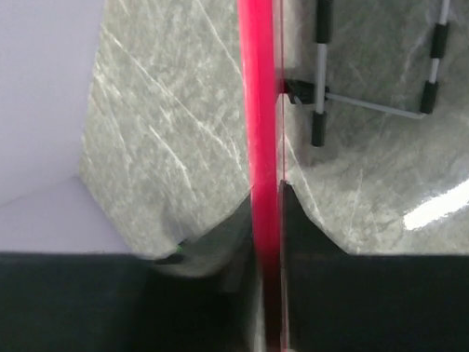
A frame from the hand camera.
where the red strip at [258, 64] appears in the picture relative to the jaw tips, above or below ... above
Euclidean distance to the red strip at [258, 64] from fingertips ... 8.8 cm
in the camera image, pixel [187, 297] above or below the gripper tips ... below
